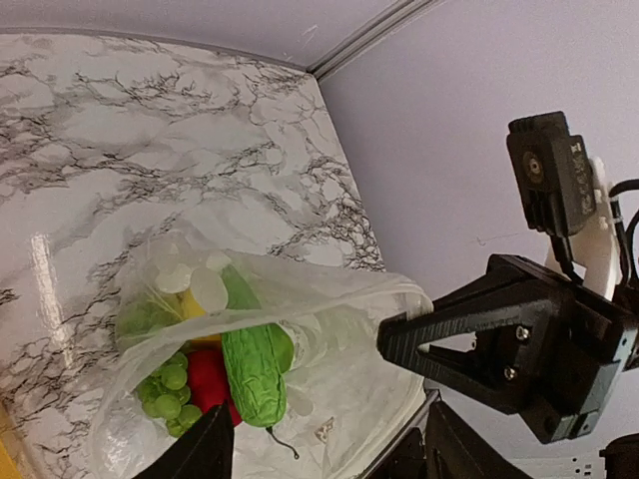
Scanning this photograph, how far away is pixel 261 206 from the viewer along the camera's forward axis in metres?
0.45

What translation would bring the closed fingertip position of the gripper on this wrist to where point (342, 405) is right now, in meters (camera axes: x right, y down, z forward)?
(0.024, 0.176, 0.356)

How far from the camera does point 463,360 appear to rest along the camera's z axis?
0.494 ft

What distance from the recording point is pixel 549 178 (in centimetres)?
12.0

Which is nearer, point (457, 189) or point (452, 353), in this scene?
point (452, 353)

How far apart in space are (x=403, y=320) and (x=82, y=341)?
0.928ft

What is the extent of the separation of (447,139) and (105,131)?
0.52m

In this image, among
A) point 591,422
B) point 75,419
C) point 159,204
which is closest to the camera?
point 591,422

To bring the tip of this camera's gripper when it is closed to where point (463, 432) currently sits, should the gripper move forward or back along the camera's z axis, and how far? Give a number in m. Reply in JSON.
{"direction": "back", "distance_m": 0.022}

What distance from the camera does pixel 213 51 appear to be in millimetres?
457

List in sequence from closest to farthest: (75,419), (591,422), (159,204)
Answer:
(591,422)
(75,419)
(159,204)

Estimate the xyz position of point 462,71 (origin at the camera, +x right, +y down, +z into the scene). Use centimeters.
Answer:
(23.7, -30.2, 49.6)

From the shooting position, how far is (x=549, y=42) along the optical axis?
1.282 ft

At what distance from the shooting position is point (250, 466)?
323mm

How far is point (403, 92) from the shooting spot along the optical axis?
0.57 metres

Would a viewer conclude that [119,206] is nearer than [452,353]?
No

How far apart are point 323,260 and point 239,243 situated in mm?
147

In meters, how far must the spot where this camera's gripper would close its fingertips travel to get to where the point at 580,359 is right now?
0.11

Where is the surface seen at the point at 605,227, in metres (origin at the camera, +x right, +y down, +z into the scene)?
(0.126, -0.009, 0.115)

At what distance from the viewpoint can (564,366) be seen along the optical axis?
0.390 ft

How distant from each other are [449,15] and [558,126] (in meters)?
0.54

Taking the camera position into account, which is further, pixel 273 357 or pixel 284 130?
pixel 284 130

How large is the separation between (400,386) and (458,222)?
309 mm

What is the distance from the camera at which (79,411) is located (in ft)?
0.73

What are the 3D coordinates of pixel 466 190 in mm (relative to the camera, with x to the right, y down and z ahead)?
(241, -96, 538)

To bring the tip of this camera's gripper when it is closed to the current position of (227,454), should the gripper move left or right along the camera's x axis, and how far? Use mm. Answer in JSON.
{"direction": "left", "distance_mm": 30}

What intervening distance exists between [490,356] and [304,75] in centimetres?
62.6
